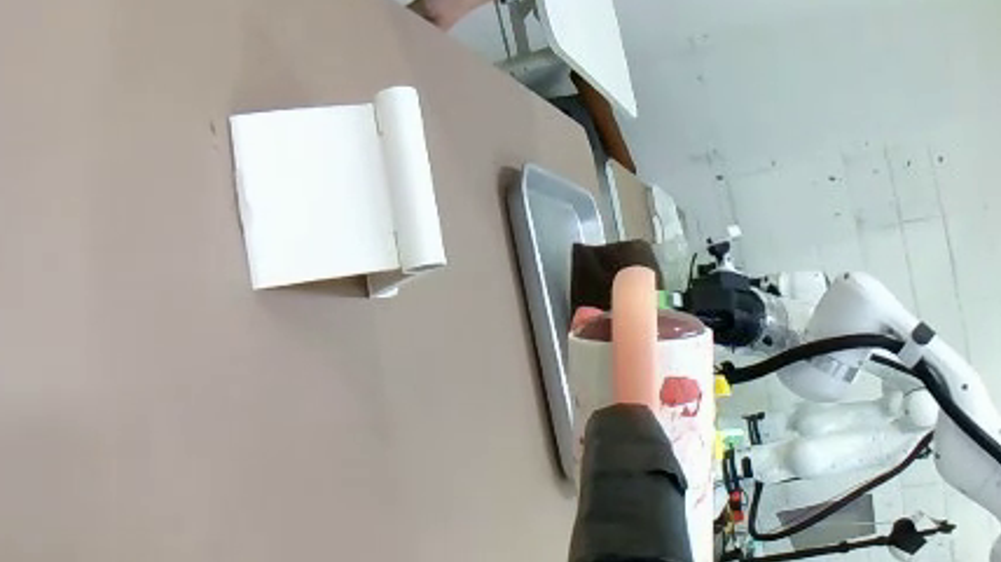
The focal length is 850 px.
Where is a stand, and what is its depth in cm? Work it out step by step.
Location: (321, 195)
Opposite edges: (240, 207), (432, 175)
Size in pixels = √((432 - 240)² + (207 - 175)²) = 195 px
Physical size ≈ 11.1 cm
Depth = focal length · physical size / size in pixels = 850 · 11.1 / 195 = 48.4 cm
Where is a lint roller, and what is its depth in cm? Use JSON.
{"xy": [412, 181], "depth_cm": 46.9}
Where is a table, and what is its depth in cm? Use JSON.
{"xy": [54, 410], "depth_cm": 30.4}
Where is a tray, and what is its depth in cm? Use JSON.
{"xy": [539, 291], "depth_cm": 84.6}
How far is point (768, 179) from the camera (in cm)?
366.2
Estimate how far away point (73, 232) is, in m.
0.33
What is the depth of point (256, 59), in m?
0.47
